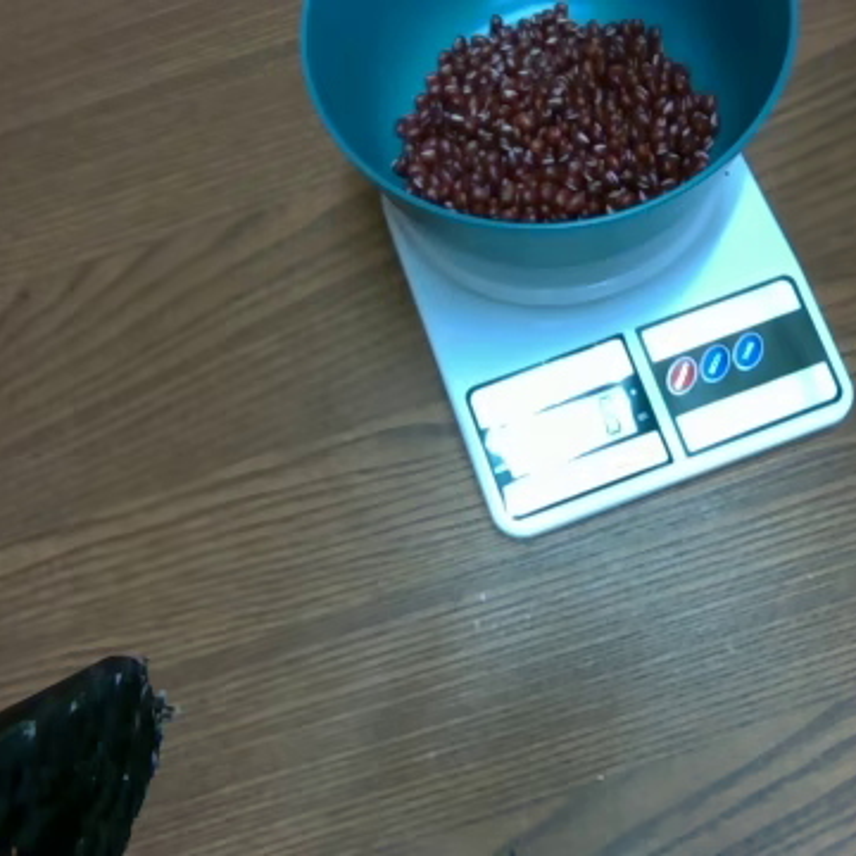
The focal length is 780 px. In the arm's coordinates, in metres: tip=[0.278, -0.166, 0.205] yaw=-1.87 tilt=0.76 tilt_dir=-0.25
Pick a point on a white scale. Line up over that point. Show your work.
White scale: pixel (621, 388)
Where the gripper would land: (553, 683)
Error right in the image: about 0.026 m
Error up in the image: about 0.113 m
Image right, in the arm's axes = (cos(yaw), sin(yaw)) = (cos(-1.87), sin(-1.87)) = (-0.295, -0.956)
Image up, in the arm's axes = (-sin(yaw), cos(yaw)) = (0.956, -0.295)
Move = error right * image right + error up * image up = 0.026 * (-0.295, -0.956) + 0.113 * (0.956, -0.295) = (0.100, -0.058) m
New position = tip + move = (0.278, -0.166) + (0.100, -0.058) = (0.378, -0.224) m
Length of the move = sqrt(0.100^2 + (-0.058)^2) = 0.116 m
Lined up before moving (within 0.02 m)? 0.116 >= 0.02, so no
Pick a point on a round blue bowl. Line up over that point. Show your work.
Round blue bowl: pixel (374, 39)
Where the gripper would land: (553, 683)
Error right in the image: about -0.069 m
Error up in the image: about 0.235 m
Image right, in the arm's axes = (cos(yaw), sin(yaw)) = (cos(-1.87), sin(-1.87)) = (-0.295, -0.956)
Image up, in the arm's axes = (-sin(yaw), cos(yaw)) = (0.956, -0.295)
Move = error right * image right + error up * image up = -0.069 * (-0.295, -0.956) + 0.235 * (0.956, -0.295) = (0.245, -0.003) m
New position = tip + move = (0.278, -0.166) + (0.245, -0.003) = (0.523, -0.169) m
Length of the move = sqrt(0.245^2 + (-0.003)^2) = 0.245 m
Lined up before moving (within 0.02 m)? 0.245 >= 0.02, so no
